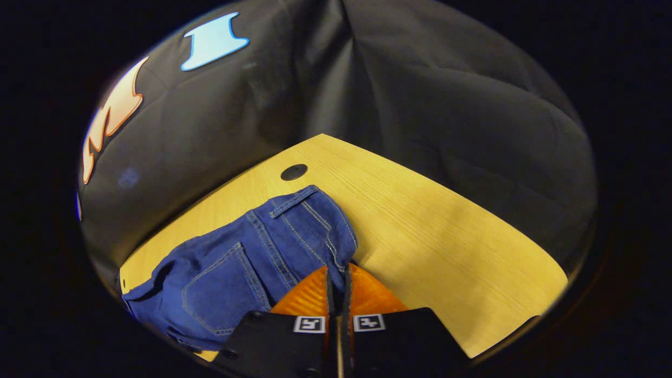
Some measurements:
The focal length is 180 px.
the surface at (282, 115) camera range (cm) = 39.8
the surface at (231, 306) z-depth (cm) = 11.6
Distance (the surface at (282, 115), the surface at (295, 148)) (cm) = 10.7
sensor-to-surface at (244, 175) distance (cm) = 38.4
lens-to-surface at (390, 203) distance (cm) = 22.2
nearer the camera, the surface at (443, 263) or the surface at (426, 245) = surface at (443, 263)
